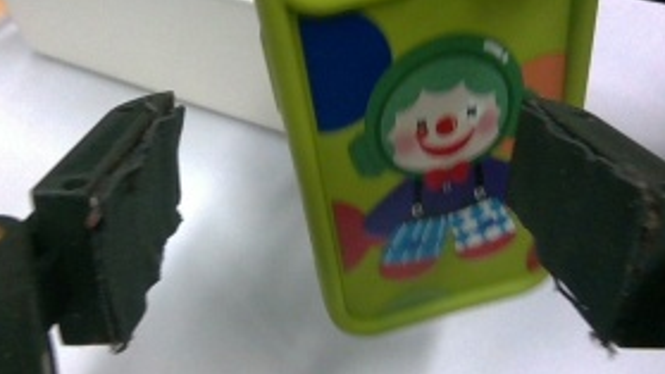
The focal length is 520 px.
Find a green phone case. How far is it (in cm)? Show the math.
Pixel: (415, 34)
Edges: (275, 86), (594, 15)
Span in pixels = √((594 − 275)² + (86 − 15)²) = 327 px
True span ≈ 8.3 cm
Depth = focal length × true span ÷ span in pixels = 520 × 8.3 ÷ 327 = 13.2 cm
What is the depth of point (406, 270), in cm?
16.0
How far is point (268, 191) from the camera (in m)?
0.276
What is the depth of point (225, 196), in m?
0.274
